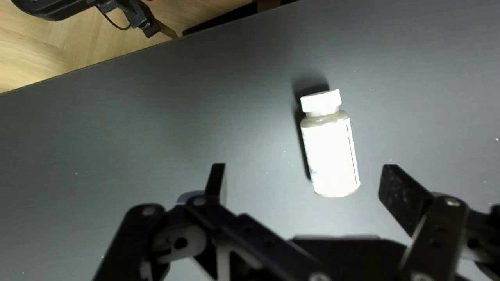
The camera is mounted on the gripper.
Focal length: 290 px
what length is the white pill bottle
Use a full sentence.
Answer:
Tip to tip, the white pill bottle measures about 11.1 centimeters.
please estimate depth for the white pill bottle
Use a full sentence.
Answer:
The distance from the camera to the white pill bottle is 29.0 centimeters.
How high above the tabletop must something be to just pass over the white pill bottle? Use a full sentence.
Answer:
Measured up from the tabletop, the highest point of the white pill bottle is at 4.5 centimeters.
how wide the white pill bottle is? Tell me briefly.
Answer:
The width of the white pill bottle is 4.9 centimeters.
